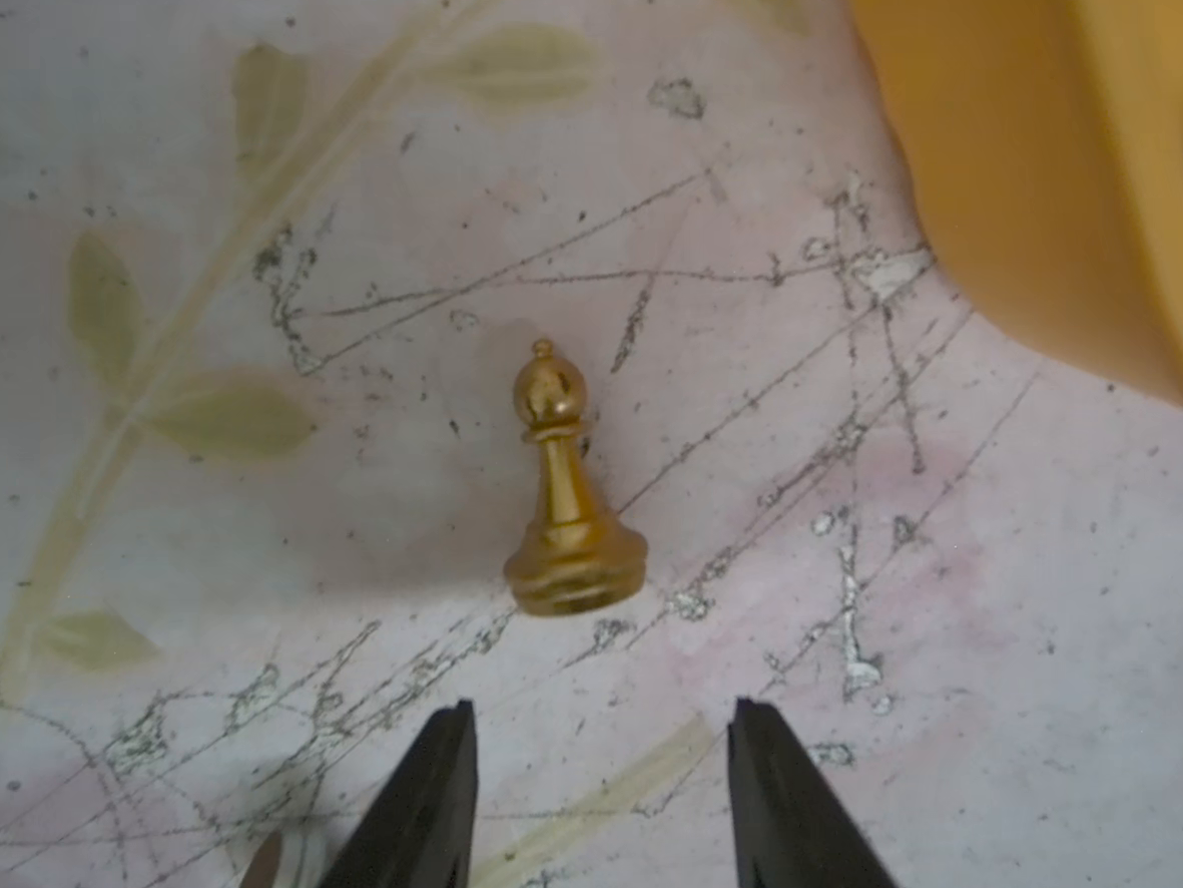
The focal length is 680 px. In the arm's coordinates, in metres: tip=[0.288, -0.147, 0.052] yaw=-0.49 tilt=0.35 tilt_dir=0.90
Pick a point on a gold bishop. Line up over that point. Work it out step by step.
Gold bishop: at (569, 499)
Going straight down, the gripper lands at: (592, 611)
Error right in the picture ≈ -0.005 m
Error up in the picture ≈ 0.027 m
Picture right, in the arm's axes = (cos(yaw), sin(yaw)) = (cos(-0.49), sin(-0.49)) = (0.882, -0.471)
Picture up, in the arm's axes = (-sin(yaw), cos(yaw)) = (0.471, 0.882)
Move = error right * picture right + error up * picture up = -0.005 * (0.882, -0.471) + 0.027 * (0.471, 0.882) = (0.008, 0.026) m
New position = tip + move = (0.288, -0.147) + (0.008, 0.026) = (0.296, -0.121) m
Distance to move = sqrt(0.008^2 + 0.026^2) = 0.027 m
Lined up before the move (within 0.02 m)? 0.027 >= 0.02, so no
